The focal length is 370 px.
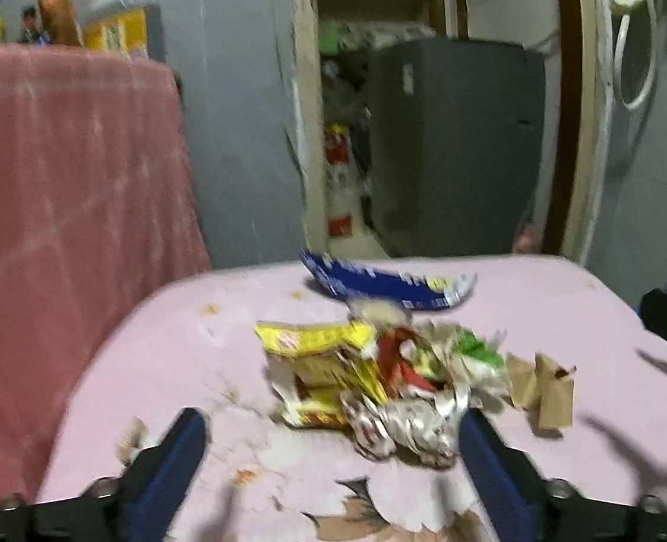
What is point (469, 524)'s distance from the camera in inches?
4.39

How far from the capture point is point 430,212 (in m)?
1.152

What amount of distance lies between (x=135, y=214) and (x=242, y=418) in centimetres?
29.2

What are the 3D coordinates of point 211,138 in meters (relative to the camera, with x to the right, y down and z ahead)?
(-0.222, -0.251, 0.619)

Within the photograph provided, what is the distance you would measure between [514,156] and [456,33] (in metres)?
0.972

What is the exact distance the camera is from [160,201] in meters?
0.436

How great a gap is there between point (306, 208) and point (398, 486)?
2.068 ft

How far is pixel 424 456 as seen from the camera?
0.459 feet

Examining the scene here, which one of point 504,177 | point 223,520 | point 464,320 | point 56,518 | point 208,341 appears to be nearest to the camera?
point 56,518

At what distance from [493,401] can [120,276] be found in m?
0.341

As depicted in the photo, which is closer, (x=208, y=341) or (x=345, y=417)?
(x=345, y=417)

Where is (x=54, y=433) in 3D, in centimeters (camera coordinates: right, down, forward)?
(-19.4, 10.5, 17.7)

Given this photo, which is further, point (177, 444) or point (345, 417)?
point (345, 417)

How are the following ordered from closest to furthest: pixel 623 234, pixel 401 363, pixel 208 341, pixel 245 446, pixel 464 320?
pixel 245 446
pixel 401 363
pixel 208 341
pixel 464 320
pixel 623 234

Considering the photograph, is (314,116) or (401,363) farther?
(314,116)

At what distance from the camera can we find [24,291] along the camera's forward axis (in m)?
0.172

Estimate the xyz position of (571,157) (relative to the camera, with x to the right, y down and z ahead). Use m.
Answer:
(0.639, -0.330, 0.803)

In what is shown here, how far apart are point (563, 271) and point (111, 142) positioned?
1.525 ft

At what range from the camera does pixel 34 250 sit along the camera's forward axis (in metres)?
0.185

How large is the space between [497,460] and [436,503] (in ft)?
0.224

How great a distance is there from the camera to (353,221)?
1.697 m

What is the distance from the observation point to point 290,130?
0.646 metres

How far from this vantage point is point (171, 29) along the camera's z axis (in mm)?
509
